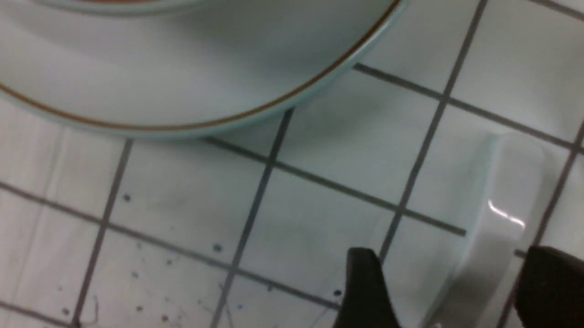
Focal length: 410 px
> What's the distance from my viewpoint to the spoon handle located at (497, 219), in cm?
15.9 centimetres
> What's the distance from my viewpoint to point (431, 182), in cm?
15.8 centimetres
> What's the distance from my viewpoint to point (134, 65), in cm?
13.6 centimetres
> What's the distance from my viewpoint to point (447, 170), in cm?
15.7 centimetres
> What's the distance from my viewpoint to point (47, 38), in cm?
13.3 centimetres
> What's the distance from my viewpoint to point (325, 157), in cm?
15.6 centimetres
